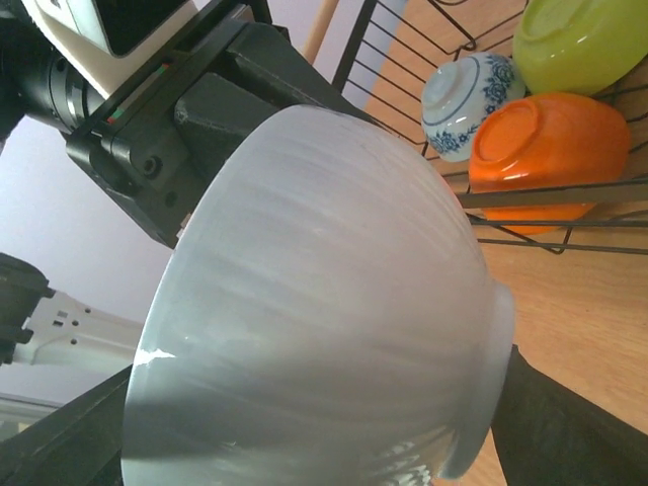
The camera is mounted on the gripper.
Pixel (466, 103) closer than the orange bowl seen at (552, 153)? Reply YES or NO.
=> NO
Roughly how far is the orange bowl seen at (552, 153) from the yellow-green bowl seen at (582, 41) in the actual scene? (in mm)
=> 95 millimetres
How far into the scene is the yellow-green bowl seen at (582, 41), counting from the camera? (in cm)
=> 28.4 centimetres
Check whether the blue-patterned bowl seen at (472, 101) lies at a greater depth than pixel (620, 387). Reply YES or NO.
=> YES
